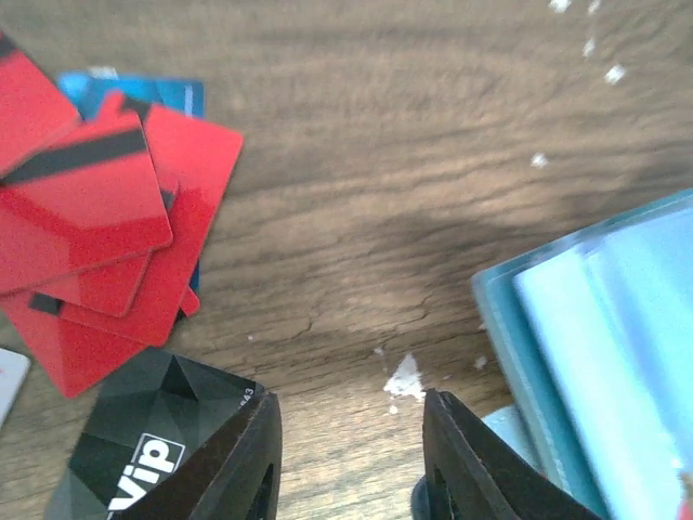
Input: Which object lies further away from the lens, pixel (22,365) or pixel (188,49)?
Output: pixel (188,49)
Input: What's the range from the camera to pixel (441,432), in centimeters? A rough figure will do.
Output: 8 cm
Input: Please report the distance between the lens and pixel (295,134). (in centimeters) A rough figure will do.
Output: 17 cm
